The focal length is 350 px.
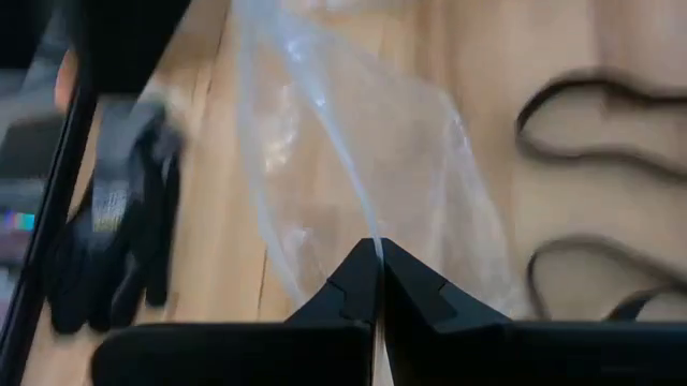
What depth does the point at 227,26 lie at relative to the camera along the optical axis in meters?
0.350

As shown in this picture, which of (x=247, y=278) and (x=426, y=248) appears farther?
(x=247, y=278)

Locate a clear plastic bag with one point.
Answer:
(365, 161)

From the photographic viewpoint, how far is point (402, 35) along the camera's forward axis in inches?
10.18

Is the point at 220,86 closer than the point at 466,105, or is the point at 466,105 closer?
the point at 466,105

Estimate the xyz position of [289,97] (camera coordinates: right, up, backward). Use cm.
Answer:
(-4.7, 8.3, -29.2)

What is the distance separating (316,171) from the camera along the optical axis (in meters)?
0.261

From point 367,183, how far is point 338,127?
0.053 m

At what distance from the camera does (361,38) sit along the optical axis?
0.900ft

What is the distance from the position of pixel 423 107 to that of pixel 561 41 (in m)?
0.090

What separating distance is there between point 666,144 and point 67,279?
1.487 feet

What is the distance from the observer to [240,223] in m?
0.278

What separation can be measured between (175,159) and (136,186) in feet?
0.148

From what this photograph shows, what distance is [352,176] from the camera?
0.811ft

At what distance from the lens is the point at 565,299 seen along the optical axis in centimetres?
17.6

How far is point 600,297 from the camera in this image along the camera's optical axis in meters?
0.171

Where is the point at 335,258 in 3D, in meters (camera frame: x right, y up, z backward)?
(-0.007, -0.043, -0.236)

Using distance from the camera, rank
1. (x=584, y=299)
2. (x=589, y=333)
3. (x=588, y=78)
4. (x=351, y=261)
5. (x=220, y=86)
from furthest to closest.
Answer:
1. (x=220, y=86)
2. (x=588, y=78)
3. (x=584, y=299)
4. (x=351, y=261)
5. (x=589, y=333)
